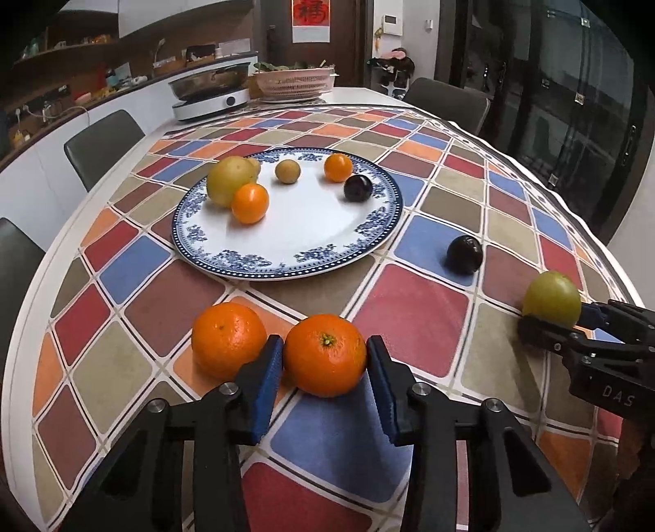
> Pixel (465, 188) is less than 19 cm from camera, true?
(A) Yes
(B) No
B
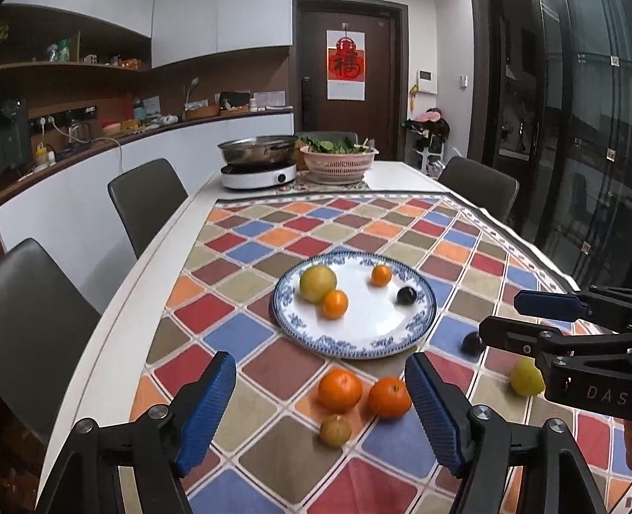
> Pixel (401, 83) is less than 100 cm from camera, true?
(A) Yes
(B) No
B
